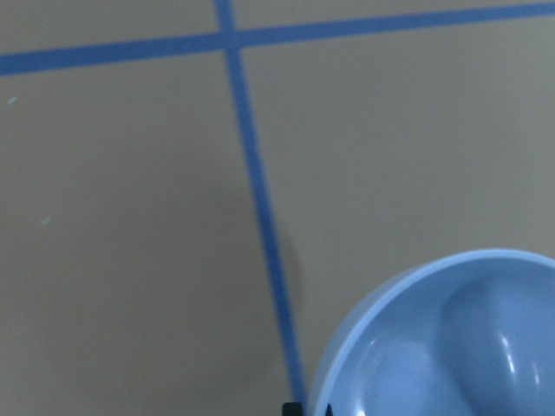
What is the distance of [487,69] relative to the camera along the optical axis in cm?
30.3

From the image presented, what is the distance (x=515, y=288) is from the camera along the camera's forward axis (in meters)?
0.185

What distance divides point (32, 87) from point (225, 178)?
10.8 cm

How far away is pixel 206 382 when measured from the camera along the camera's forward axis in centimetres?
23.7

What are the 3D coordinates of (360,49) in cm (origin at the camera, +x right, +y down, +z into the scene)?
(5.5, -10.6, 26.5)

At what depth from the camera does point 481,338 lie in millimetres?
189

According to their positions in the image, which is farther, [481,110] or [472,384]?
[481,110]

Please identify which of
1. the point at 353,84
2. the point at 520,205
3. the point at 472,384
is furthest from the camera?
the point at 520,205

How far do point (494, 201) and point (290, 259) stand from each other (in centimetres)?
17.4

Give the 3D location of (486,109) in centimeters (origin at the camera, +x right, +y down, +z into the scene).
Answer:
(15.8, -7.6, 30.4)

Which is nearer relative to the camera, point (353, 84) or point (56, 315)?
point (56, 315)

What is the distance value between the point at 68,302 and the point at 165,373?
6.7 centimetres

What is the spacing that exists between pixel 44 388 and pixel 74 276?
0.196 feet

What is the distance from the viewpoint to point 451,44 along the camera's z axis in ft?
0.954

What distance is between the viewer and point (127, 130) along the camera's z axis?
21.8cm

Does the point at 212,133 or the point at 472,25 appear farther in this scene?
the point at 472,25

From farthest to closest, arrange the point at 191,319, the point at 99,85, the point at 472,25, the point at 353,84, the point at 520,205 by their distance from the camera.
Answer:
the point at 520,205 > the point at 472,25 > the point at 353,84 > the point at 191,319 > the point at 99,85

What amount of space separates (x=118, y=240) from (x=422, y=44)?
0.239m

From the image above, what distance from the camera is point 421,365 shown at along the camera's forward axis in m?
0.189

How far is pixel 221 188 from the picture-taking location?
23.7 centimetres

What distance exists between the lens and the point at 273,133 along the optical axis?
0.247 meters

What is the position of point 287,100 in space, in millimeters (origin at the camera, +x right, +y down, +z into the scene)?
(6, -67, 249)

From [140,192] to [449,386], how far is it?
0.607 feet
